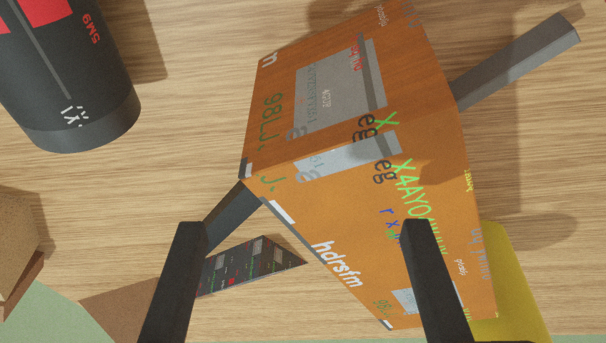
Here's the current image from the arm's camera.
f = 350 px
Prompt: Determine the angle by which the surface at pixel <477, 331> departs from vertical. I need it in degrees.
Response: Approx. 0°.

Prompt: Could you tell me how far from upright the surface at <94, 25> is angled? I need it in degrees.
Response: Approx. 3°.

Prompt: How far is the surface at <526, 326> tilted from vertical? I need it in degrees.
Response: Approx. 0°.

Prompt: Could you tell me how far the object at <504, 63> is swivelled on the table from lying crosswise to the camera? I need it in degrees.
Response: Approx. 46°.

